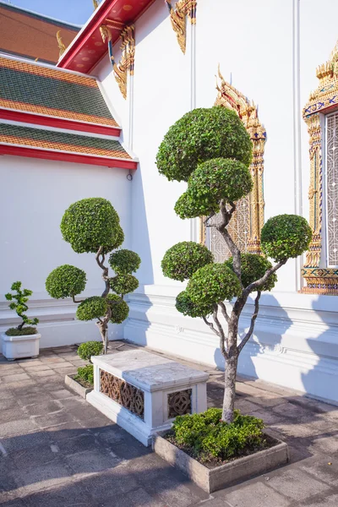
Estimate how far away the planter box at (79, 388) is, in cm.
489.5
